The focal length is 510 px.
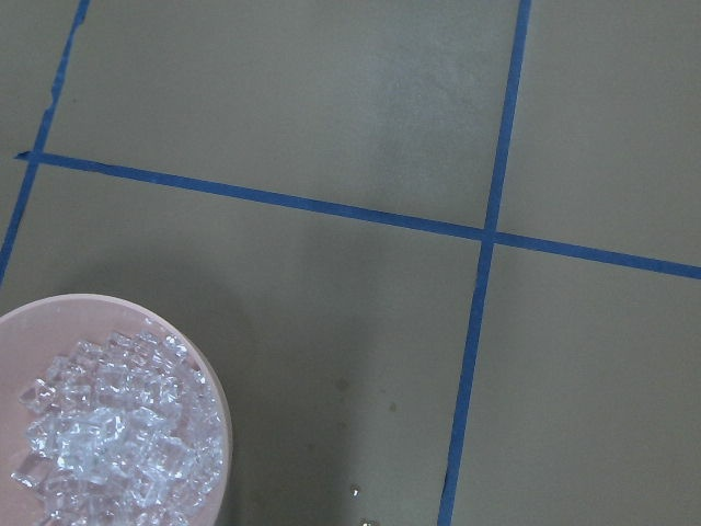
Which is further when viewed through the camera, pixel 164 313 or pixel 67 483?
pixel 164 313

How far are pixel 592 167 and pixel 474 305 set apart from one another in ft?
0.51

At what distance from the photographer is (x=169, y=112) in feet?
1.48

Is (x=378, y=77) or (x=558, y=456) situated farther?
(x=378, y=77)

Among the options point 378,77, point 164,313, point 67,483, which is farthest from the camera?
point 378,77

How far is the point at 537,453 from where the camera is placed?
387 millimetres

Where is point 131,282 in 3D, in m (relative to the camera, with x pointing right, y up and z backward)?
(-0.185, -0.018, -0.426)

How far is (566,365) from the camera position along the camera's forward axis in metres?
0.40

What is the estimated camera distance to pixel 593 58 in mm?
441

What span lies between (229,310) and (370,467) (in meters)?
0.17

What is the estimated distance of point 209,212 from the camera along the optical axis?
0.43 m

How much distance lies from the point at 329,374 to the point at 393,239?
0.400 ft

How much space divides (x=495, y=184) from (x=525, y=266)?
0.07 metres

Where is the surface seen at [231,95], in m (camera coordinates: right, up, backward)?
(-0.107, 0.147, -0.451)

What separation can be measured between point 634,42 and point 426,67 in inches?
7.21

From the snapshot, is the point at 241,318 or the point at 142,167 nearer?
the point at 241,318

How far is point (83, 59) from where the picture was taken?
465 mm

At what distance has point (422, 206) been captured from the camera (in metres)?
0.42

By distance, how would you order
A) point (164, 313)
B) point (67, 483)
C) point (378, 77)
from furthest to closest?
point (378, 77)
point (164, 313)
point (67, 483)

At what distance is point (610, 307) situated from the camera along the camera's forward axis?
1.324 ft

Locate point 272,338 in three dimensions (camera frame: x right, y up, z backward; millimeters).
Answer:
(-65, -62, -412)

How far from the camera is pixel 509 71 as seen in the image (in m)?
0.44

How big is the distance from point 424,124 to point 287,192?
132 millimetres
